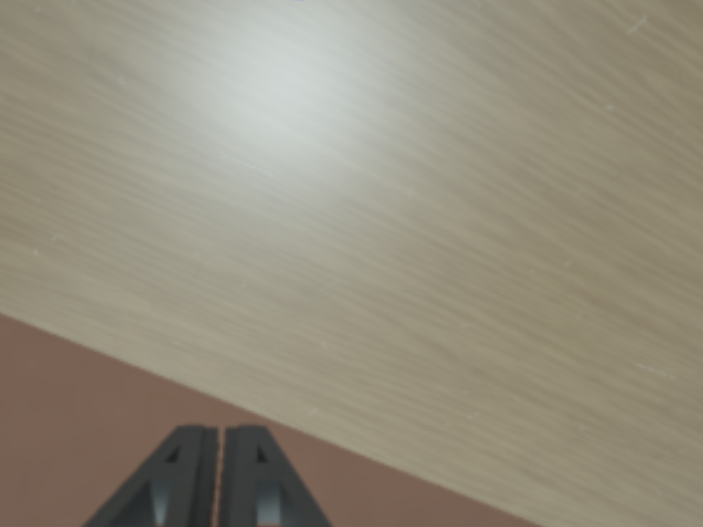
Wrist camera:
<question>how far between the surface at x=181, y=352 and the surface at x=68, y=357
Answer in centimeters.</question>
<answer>Roughly 121.8 centimeters.</answer>
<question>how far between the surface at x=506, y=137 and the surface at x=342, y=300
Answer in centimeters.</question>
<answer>Roughly 13.0 centimeters.</answer>
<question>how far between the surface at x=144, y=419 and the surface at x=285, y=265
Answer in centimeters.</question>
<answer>Roughly 138.1 centimeters.</answer>
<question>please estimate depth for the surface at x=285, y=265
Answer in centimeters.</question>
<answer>I'd estimate 39.7 centimeters.</answer>
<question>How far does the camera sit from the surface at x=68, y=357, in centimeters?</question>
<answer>It's about 150.9 centimeters away.</answer>
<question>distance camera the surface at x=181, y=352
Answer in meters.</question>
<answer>Close to 0.430 meters.</answer>
